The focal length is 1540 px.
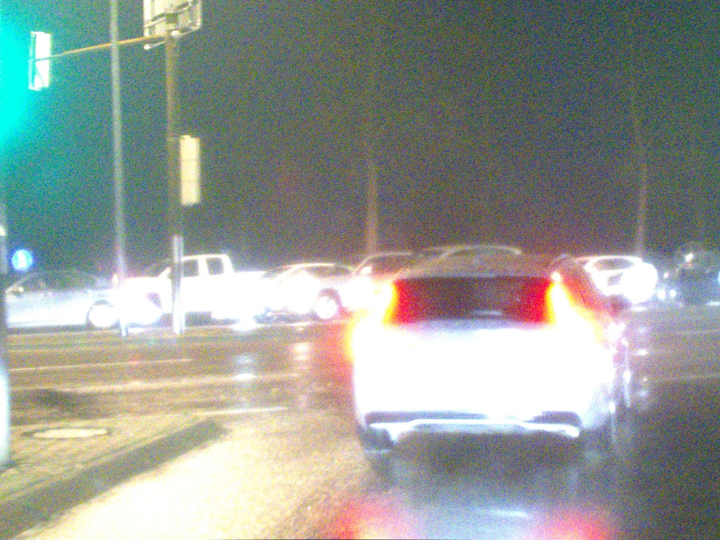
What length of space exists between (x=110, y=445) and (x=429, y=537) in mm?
3672

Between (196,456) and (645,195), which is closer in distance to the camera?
(196,456)

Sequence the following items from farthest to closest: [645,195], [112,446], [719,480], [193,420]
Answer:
[645,195]
[193,420]
[112,446]
[719,480]

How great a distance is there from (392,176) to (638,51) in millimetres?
10828

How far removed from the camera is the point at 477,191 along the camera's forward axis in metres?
61.9

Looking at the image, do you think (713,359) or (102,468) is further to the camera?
(713,359)

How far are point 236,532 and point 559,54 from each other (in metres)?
53.7

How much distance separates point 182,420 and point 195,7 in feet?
44.2

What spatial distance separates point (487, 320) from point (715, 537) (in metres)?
2.36

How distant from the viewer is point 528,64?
61.0 m

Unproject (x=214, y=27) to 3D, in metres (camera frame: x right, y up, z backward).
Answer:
(-2.46, 4.07, -26.02)

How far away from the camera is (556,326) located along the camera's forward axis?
10.0m

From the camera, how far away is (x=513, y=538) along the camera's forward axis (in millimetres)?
8239

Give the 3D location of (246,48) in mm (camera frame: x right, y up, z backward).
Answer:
(-4321, 8378, -58692)

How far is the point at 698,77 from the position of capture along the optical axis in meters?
64.4

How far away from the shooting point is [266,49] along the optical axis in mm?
58593

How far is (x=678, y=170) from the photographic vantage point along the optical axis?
53.1 metres

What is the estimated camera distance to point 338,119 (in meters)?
45.2

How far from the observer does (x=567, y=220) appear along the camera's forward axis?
202 ft

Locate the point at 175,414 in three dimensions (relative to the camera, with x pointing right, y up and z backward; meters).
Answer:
(-1.75, -1.36, -14.59)

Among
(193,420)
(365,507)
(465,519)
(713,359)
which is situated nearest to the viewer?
(465,519)

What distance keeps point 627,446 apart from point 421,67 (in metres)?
36.5

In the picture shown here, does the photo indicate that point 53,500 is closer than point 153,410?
Yes
